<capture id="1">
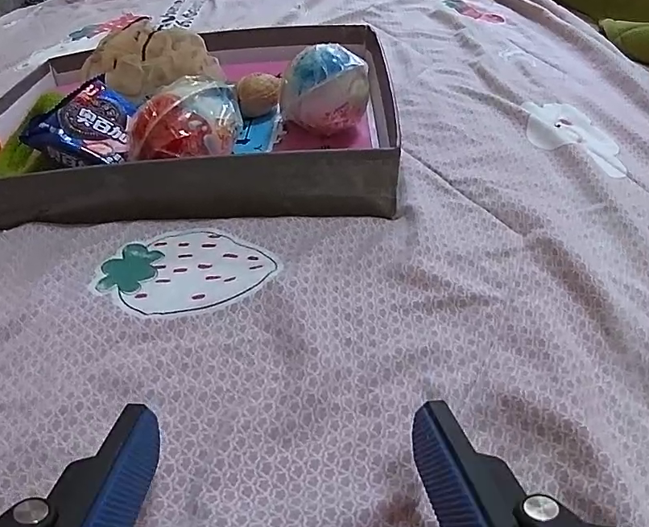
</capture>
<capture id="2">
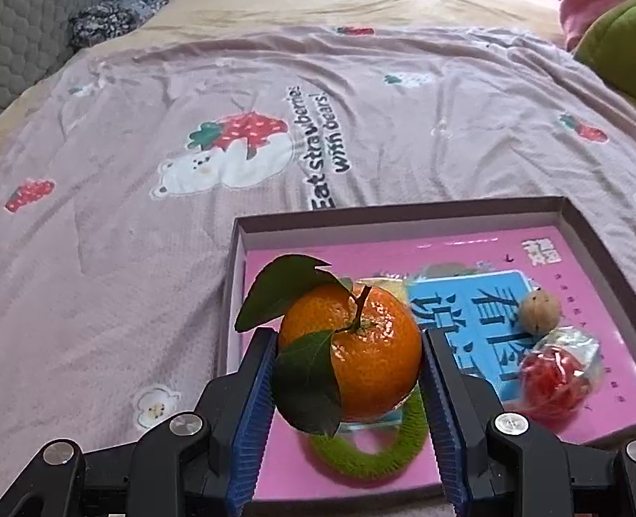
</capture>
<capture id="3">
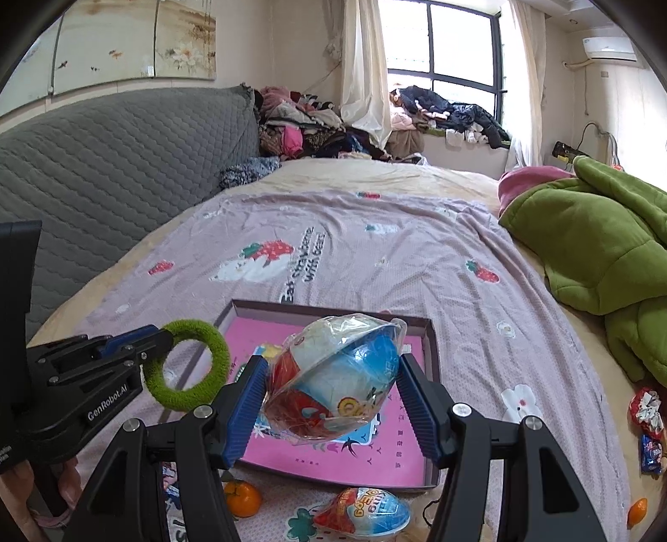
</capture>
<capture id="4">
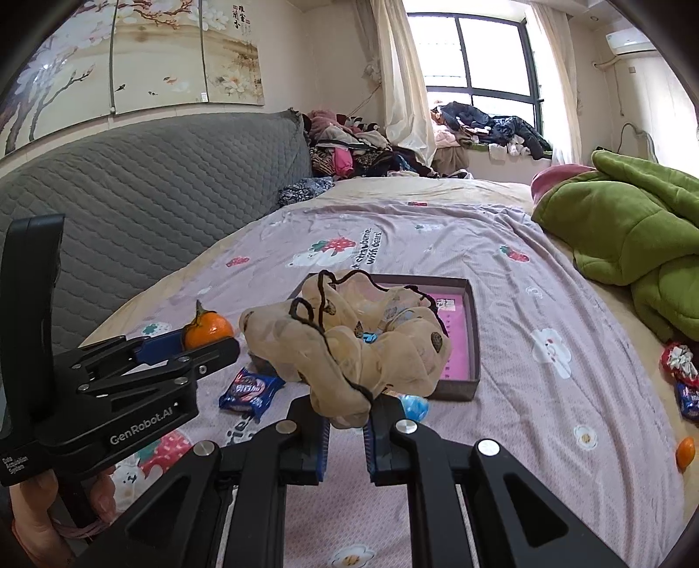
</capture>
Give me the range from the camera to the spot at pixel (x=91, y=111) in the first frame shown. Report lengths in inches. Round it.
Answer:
10in
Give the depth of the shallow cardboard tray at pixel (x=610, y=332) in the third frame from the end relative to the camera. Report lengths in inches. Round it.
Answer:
11in
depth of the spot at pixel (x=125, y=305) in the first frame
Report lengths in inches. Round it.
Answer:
7in
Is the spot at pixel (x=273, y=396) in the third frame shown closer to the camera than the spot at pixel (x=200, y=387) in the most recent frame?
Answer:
yes
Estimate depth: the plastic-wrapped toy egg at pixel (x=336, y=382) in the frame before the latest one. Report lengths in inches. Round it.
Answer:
4in
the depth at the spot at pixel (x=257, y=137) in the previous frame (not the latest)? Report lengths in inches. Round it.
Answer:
59in
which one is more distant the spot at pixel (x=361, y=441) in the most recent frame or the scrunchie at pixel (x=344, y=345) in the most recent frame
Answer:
the spot at pixel (x=361, y=441) in the most recent frame
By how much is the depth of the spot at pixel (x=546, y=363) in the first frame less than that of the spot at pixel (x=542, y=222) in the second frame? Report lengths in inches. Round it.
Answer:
8in
